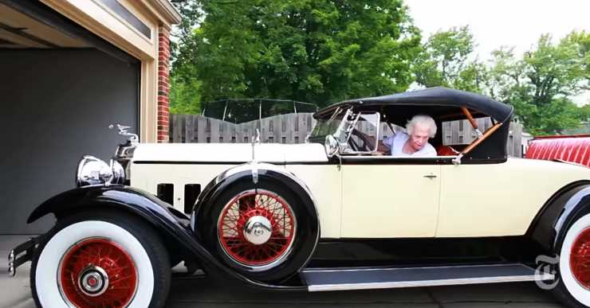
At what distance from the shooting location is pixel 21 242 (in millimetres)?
5402

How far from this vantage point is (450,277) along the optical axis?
10.2 ft

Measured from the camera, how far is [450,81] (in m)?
36.8

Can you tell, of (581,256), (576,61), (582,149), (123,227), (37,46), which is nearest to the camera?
(123,227)

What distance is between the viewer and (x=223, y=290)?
12.2 ft

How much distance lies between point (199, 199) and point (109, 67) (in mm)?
3731

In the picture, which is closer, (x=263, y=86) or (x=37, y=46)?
(x=37, y=46)

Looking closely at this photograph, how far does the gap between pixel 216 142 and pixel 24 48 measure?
2937 mm

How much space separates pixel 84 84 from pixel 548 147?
20.0 feet

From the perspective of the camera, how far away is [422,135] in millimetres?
3598

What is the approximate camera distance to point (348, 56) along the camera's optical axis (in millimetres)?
14219

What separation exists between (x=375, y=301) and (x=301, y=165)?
4.07ft

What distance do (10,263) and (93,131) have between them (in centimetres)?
349

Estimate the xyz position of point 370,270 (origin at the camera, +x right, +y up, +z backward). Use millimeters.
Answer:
(560, -866, -3232)

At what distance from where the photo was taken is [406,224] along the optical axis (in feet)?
10.9

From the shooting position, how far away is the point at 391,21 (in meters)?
16.2

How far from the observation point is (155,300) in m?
2.83

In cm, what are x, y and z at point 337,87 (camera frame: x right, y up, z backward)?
(149, 231, -1518)

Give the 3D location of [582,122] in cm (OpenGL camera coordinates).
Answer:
(2143, 238, -3241)

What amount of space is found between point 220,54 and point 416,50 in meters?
10.1

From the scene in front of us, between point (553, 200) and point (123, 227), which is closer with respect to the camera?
point (123, 227)

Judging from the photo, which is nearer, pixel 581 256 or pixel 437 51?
pixel 581 256

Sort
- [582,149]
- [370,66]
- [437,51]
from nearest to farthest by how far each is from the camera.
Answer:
[582,149], [370,66], [437,51]
